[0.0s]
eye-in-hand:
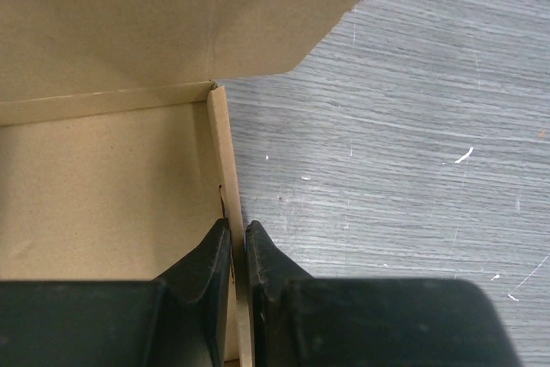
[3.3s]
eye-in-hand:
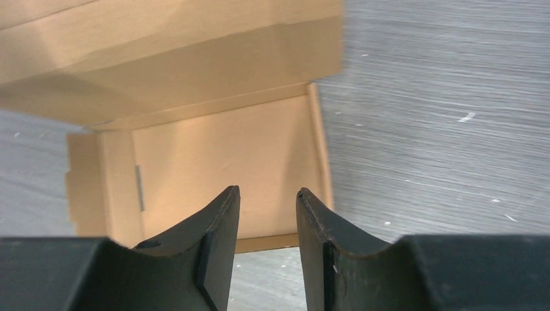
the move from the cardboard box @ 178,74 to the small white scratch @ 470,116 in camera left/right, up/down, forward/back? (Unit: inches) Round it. Right by 9 inches, down by 1 inch and forward by 2 inches.
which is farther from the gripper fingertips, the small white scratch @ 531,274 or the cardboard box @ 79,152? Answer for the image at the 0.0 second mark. The small white scratch.
